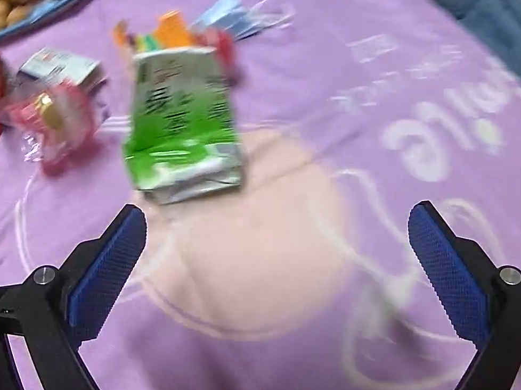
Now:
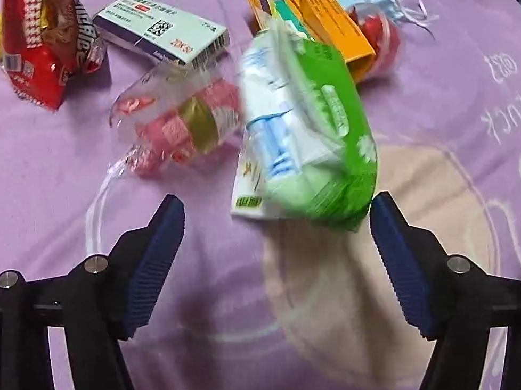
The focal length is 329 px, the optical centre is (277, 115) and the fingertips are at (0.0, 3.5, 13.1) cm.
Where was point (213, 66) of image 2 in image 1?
[95, 92]
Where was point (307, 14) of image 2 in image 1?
[165, 42]
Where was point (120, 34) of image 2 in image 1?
[34, 80]
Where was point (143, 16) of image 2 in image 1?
[48, 64]
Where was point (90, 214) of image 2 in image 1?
[17, 207]
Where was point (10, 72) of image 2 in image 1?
out of view
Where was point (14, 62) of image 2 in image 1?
out of view
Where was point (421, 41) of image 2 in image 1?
[281, 42]
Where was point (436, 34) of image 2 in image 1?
[295, 32]
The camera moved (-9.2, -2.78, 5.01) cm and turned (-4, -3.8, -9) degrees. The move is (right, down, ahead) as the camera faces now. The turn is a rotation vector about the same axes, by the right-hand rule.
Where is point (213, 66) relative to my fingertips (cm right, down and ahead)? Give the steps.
Same point in image 1: (95, 92)
Lens distortion: too large to triangulate
Depth ≈ 20.2 cm
Right of the camera = (x - centre x) · depth / focal length = (213 - 277) · 20.2 / 329 = -3.9 cm
Down from the camera = (y - centre y) · depth / focal length = (66 - 115) · 20.2 / 329 = -3.0 cm
From the fingertips = (right, down, depth) - fingertips = (-3.9, -3.0, 20.2) - (0.0, 3.5, 13.1) = (-3.9, -6.5, 7.1) cm
Between the fingers? no
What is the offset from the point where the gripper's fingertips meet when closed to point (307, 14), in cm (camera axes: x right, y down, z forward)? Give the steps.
Same point in image 1: (165, 42)
Lens distortion: too large to triangulate
Depth ≈ 23.3 cm
Right of the camera ≈ 2.2 cm
Down from the camera ≈ -7.5 cm
From the fingertips = (right, down, depth) - fingertips = (2.2, -7.5, 23.3) - (0.0, 3.5, 13.1) = (2.2, -11.0, 10.2) cm
Between the fingers? no
